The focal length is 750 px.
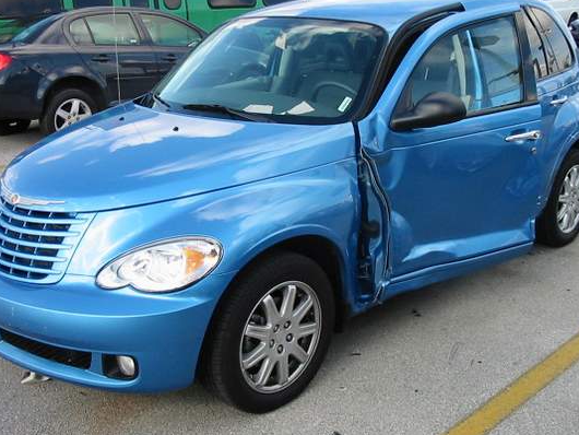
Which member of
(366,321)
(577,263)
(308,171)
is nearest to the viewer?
(308,171)

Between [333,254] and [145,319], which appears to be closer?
[145,319]

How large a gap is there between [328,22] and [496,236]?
4.97 feet

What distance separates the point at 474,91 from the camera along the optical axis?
405 cm

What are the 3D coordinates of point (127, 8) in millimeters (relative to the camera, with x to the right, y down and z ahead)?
(-2046, -2639, 9427)

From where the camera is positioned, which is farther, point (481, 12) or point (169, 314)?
point (481, 12)

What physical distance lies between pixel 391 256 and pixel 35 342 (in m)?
1.64

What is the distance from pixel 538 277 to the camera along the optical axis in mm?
4763

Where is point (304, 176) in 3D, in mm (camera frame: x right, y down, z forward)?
(63, -175, 3194)

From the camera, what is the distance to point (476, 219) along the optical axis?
160 inches

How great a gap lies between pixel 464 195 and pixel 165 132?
5.18 ft

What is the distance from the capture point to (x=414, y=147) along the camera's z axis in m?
3.60

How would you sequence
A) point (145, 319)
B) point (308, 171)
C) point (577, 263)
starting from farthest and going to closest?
point (577, 263), point (308, 171), point (145, 319)

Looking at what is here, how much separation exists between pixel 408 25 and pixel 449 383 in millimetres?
1770

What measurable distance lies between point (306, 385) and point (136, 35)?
278 inches

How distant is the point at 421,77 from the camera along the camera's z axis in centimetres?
374

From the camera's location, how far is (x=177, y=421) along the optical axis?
125 inches

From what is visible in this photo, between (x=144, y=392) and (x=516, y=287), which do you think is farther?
(x=516, y=287)

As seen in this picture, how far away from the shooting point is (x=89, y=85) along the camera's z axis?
896cm

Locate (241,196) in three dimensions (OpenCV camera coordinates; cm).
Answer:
(-19, -8, 297)

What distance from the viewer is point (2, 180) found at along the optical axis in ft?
11.0

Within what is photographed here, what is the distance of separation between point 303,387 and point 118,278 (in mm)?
1046

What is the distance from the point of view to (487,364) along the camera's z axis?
364 cm
